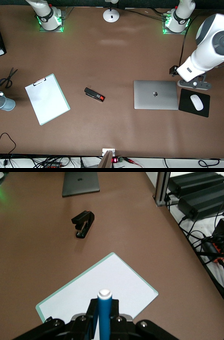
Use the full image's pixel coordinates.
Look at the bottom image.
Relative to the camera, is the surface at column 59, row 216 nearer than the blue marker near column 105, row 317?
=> no
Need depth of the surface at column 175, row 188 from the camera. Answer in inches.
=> 28.3 inches
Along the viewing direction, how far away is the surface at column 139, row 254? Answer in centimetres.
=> 53.6 centimetres
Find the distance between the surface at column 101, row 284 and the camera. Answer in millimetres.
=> 475 millimetres
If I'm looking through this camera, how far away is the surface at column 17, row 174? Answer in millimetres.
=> 1062 millimetres
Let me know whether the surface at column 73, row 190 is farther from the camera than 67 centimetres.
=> yes
